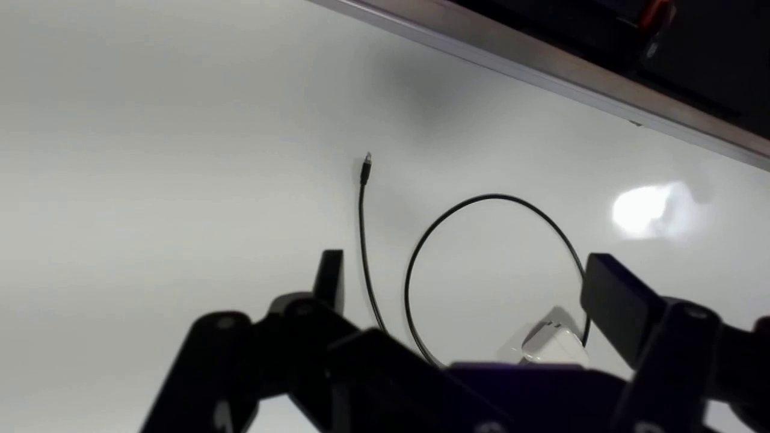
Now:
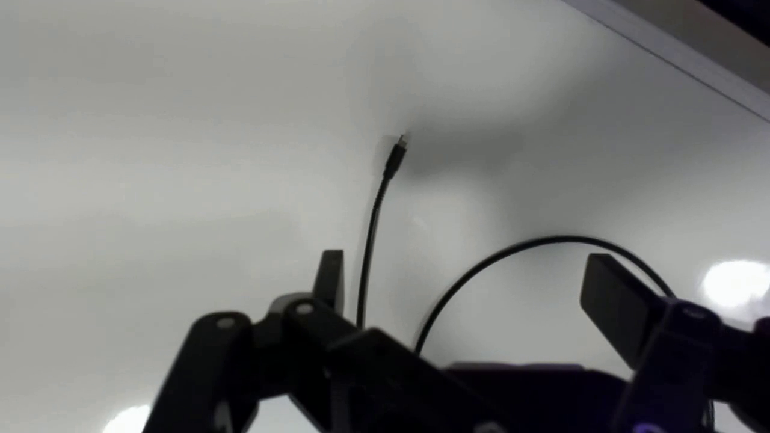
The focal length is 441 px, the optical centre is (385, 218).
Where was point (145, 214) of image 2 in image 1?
[222, 245]
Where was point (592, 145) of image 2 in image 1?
[492, 141]
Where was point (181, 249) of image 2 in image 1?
[251, 261]
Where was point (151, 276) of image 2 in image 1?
[236, 283]
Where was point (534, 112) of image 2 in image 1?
[452, 127]
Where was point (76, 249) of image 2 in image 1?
[182, 277]
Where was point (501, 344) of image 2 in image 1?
[464, 276]
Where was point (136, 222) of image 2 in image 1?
[218, 251]
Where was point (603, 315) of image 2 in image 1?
on the gripper
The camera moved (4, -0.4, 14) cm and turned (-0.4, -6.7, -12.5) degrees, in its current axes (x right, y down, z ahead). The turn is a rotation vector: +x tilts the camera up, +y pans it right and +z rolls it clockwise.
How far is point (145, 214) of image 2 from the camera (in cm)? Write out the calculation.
In image 1: (222, 245)
Lens distortion: small
Corrected for the turn = (222, 245) rotated by (0.4, 6.7, 12.5) degrees = (277, 212)
Parallax in x = 277 - 145 = 132 px
Pixels from centre = 277 - 385 = -108 px
Depth = (focal length × move right - pixels from centre × move ahead) / parallax = (441 × 4 - (-108) × 14) / 132 = (1764 - (-1512)) / 132 = 3276 / 132 = 24.8 cm
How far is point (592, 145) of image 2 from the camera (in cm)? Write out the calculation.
In image 1: (492, 141)
Lens distortion: small
Corrected for the turn = (492, 141) rotated by (0.4, 6.7, 12.5) degrees = (564, 167)
Parallax in x = 564 - 592 = -28 px
Pixels from centre = 564 - 385 = 179 px
Depth = (focal length × move right - pixels from centre × move ahead) / parallax = (441 × 4 - 179 × 14) / (-28) = (1764 - 2506) / (-28) = -742 / (-28) = 26.5 cm
